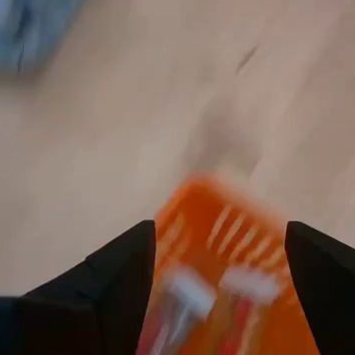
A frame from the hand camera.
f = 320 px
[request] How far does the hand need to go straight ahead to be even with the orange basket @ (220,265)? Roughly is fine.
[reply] ~6 centimetres
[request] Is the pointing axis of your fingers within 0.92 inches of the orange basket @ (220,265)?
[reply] no
